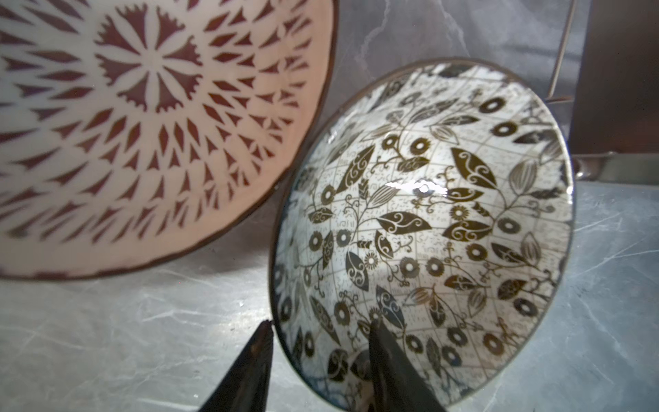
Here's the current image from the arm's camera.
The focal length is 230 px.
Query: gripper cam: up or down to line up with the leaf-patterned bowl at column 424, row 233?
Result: up
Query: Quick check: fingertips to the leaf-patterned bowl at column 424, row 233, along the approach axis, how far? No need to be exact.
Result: 0.04m
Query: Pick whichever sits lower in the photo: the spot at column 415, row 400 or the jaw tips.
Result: the spot at column 415, row 400
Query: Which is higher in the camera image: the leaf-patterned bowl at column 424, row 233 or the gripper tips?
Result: the leaf-patterned bowl at column 424, row 233
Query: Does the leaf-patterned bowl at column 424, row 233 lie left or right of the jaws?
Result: right
